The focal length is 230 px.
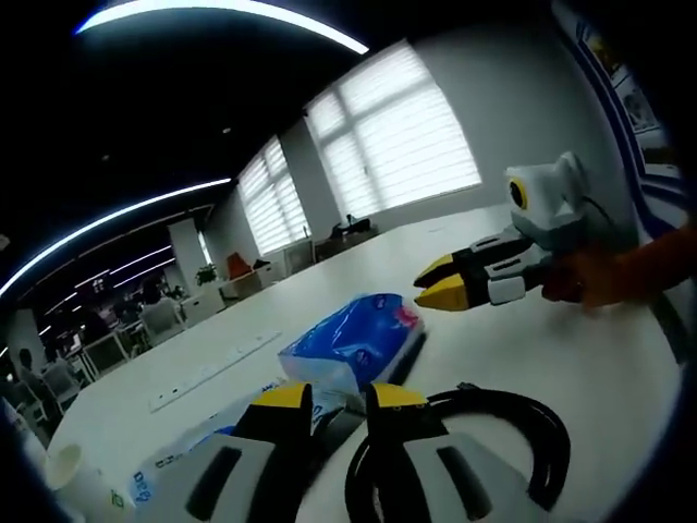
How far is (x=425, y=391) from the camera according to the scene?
172 millimetres

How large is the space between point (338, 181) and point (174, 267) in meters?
4.62

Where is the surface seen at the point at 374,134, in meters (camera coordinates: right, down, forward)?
(0.331, -1.614, 2.281)

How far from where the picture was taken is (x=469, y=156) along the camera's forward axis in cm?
169.8

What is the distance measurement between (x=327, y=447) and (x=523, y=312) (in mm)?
250

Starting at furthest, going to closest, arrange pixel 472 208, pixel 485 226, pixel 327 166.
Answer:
1. pixel 327 166
2. pixel 472 208
3. pixel 485 226

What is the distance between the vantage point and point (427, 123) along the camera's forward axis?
1.82 metres

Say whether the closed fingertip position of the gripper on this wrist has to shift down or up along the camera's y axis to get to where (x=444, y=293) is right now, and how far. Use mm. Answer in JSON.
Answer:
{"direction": "up", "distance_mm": 34}

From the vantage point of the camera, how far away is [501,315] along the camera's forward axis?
22.5 centimetres

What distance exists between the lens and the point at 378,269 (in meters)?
0.66

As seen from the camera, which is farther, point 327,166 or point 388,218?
point 327,166

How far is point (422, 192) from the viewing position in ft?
7.25

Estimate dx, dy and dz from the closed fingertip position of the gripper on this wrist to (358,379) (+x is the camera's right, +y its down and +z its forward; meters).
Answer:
(0.013, 0.031, 0.042)

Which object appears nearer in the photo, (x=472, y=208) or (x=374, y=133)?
(x=472, y=208)

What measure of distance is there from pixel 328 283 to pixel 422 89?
228.0 centimetres

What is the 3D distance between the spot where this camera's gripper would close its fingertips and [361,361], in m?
0.06

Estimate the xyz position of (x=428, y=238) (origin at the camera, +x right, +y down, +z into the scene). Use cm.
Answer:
(33.5, -14.8, 87.6)

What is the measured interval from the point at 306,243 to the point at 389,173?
4.470ft

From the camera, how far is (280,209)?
13.178 ft

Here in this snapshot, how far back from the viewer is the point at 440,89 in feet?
5.07

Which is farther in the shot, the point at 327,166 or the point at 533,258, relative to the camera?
the point at 327,166

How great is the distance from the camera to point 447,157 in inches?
73.34

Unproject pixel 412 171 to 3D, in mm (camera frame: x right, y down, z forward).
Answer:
(706, -1089, 2183)

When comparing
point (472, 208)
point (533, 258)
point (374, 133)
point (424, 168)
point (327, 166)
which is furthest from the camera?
point (327, 166)

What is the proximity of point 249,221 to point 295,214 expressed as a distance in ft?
5.75

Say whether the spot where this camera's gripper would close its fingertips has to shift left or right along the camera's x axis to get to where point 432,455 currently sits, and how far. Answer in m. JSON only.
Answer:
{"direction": "right", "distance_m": 0.030}

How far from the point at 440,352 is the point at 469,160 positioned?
7.114 ft
